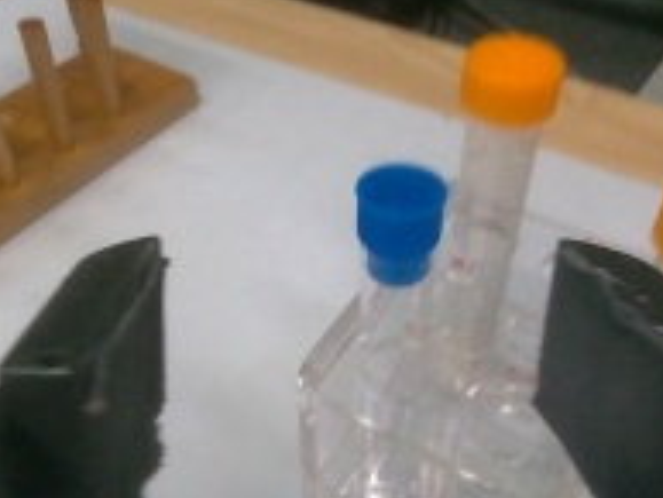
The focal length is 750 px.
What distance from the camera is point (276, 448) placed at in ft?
0.751

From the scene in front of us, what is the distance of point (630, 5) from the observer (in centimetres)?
176.5

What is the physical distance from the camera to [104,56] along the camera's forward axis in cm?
30.9

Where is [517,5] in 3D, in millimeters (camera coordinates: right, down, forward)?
(428, -568, 1770)

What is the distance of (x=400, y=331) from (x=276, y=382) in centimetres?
8.7

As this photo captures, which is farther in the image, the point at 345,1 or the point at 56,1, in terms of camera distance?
the point at 345,1

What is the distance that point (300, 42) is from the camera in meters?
0.450

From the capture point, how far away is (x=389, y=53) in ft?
1.448

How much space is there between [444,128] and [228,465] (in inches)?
7.64

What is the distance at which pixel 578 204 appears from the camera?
0.313 metres

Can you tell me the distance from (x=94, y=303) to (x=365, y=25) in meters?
0.417

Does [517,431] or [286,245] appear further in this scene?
[286,245]

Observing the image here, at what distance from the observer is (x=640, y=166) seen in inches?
14.30

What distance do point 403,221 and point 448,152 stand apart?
0.214 metres

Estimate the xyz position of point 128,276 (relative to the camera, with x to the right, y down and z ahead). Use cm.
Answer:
(-2.3, 0.3, 8.3)

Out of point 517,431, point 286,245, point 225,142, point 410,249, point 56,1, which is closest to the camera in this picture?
point 410,249

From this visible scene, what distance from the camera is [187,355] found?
0.833 feet
